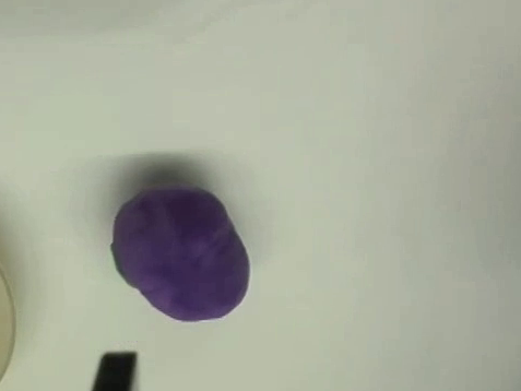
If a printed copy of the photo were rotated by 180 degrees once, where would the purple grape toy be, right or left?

right

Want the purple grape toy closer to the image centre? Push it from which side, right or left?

left

